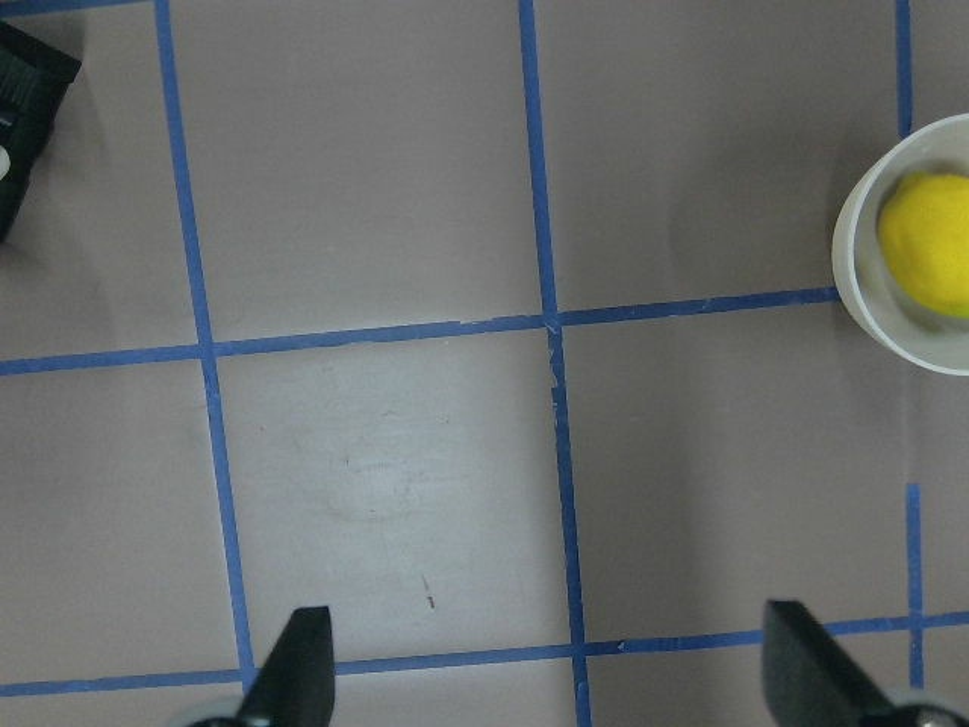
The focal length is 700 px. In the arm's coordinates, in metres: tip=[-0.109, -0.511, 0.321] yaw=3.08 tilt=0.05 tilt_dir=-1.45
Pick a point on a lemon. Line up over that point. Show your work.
Lemon: pixel (924, 223)
Where the gripper would land: (514, 418)
Offset right in the image ≈ 0.249 m
Offset up in the image ≈ 0.123 m
Image right, in the arm's axes = (cos(yaw), sin(yaw)) = (cos(3.08), sin(3.08)) = (-0.998, 0.062)
Image up, in the arm's axes = (-sin(yaw), cos(yaw)) = (-0.062, -0.998)
Move = offset right × image right + offset up × image up = 0.249 × (-0.998, 0.062) + 0.123 × (-0.062, -0.998) = (-0.256, -0.107) m
New position = tip + move = (-0.109, -0.511) + (-0.256, -0.107) = (-0.365, -0.618) m
Distance to move = √((-0.256)² + (-0.107)²) = 0.277 m
Lined up to begin with (within 0.02 m)? 0.277 ≥ 0.02, so no
